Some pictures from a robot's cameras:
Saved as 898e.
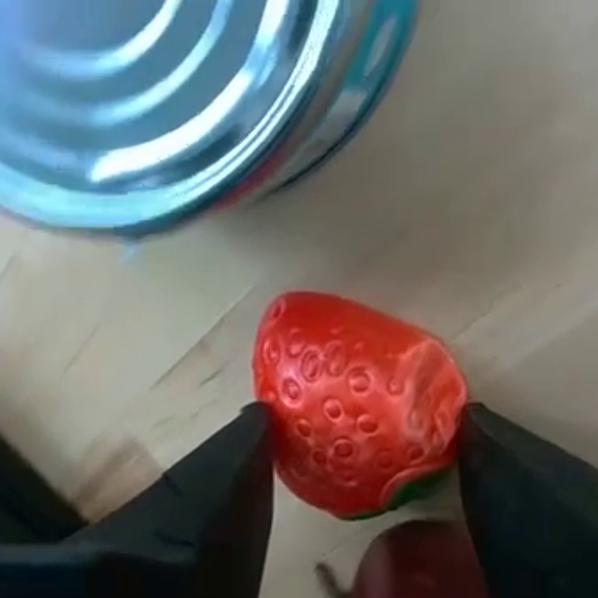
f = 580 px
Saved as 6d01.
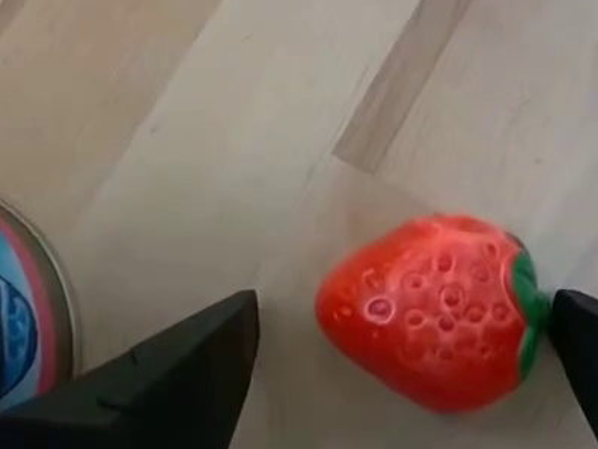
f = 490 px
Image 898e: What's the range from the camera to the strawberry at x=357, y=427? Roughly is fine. 4 in
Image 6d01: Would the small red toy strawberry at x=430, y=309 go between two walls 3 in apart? yep
